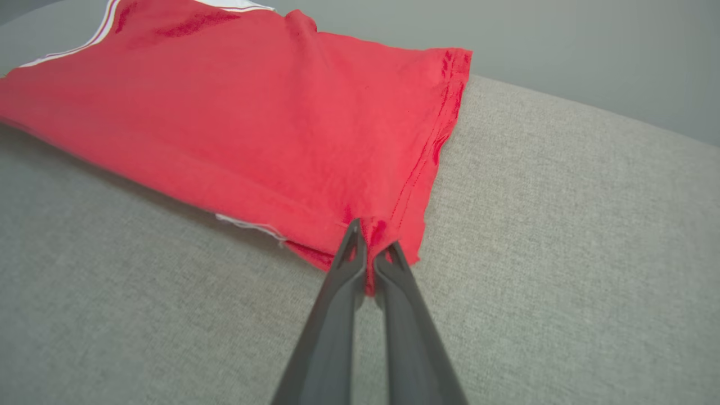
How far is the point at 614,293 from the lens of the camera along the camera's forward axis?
0.159m

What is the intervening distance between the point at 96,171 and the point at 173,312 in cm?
13.6

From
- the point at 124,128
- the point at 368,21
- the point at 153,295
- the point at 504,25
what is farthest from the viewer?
the point at 368,21

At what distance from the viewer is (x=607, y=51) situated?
0.346 metres

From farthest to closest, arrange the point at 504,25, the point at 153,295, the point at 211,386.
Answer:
1. the point at 504,25
2. the point at 153,295
3. the point at 211,386

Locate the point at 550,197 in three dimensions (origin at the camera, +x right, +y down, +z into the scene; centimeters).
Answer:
(13.6, -0.2, 19.4)

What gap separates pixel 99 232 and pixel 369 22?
1.544 ft

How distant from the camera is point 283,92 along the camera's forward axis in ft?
0.755

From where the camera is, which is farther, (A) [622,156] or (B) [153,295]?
(A) [622,156]

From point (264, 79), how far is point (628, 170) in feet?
1.016

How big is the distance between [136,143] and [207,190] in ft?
0.279

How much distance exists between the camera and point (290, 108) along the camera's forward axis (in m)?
0.218

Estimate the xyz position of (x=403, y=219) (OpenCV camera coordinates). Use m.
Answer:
(0.027, 0.011, 0.168)

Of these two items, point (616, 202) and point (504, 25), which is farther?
point (504, 25)

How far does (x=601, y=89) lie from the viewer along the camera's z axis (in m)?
0.383

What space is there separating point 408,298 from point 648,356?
171mm

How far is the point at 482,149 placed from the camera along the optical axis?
0.218m

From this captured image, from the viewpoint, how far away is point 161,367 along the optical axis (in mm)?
142

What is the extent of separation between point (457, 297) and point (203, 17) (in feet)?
1.264

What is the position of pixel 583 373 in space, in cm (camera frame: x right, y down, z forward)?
(11.7, 9.0, 13.8)

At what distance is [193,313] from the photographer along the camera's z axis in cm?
15.4

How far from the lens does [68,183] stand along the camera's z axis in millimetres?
199

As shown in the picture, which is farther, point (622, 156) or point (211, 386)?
point (622, 156)
